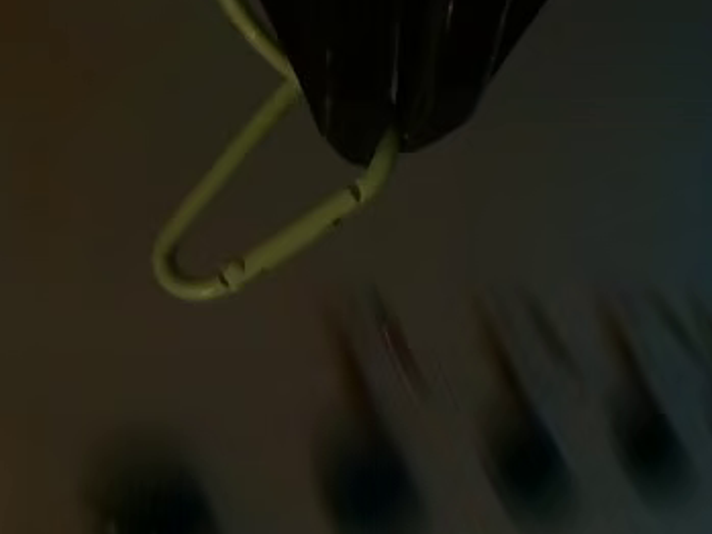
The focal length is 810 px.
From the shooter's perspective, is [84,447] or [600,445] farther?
[600,445]

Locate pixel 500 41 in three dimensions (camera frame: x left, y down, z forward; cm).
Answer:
(-1.4, -2.2, 8.0)

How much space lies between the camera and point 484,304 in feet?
0.610

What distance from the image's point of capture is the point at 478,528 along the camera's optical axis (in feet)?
0.581

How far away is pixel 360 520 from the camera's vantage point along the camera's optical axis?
161 millimetres

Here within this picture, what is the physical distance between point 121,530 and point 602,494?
4.64 inches

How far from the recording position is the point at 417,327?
0.573ft

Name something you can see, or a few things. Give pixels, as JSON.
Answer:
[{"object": "pale green clip", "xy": [247, 219]}]

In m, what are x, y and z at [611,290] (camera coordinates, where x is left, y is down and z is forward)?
(-0.065, 0.006, 0.210)

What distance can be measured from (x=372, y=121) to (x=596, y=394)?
0.134m

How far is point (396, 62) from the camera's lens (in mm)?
84

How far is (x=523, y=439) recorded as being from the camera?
18.8cm

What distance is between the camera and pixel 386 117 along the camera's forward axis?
0.299 ft

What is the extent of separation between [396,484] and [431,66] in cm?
10.8

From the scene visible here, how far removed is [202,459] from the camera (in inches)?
5.70

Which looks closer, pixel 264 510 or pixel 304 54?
pixel 304 54

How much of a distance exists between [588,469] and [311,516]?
77mm

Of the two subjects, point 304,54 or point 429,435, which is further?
point 429,435
